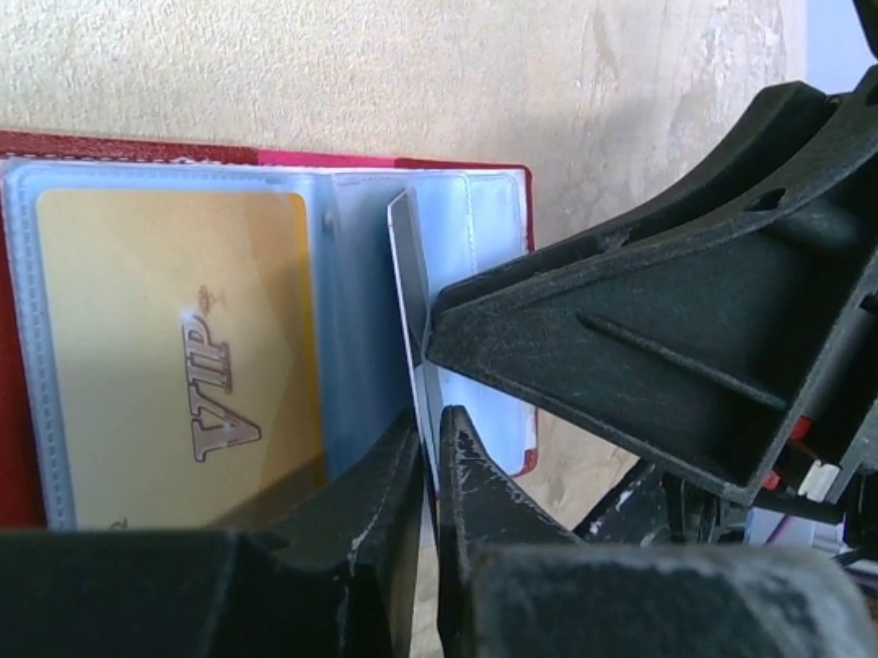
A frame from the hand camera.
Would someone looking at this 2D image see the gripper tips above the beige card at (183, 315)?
No.

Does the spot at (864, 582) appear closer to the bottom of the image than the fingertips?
Yes.

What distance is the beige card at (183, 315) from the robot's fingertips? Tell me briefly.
Something like 5.9 cm.

